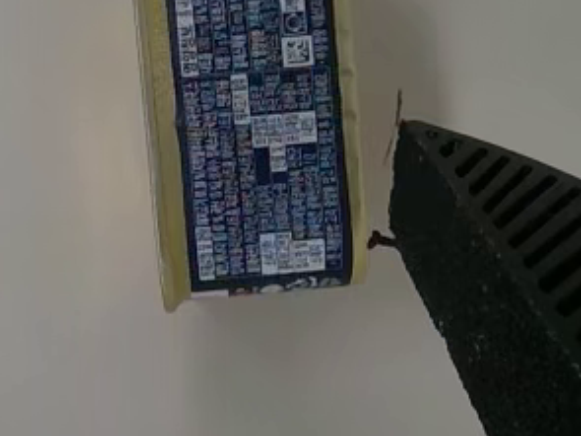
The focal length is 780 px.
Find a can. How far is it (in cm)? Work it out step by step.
Position in the image: (257, 99)
Opposite edges: (146, 112), (354, 92)
Span in the image = √((354 − 146)² + (112 − 92)²) = 209 px
Physical span ≈ 5.0 cm
Distance = focal length × physical span ÷ span in the image = 780 × 5.0 ÷ 209 = 18.7 cm
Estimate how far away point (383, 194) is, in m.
0.238
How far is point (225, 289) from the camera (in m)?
0.193
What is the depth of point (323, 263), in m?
0.190
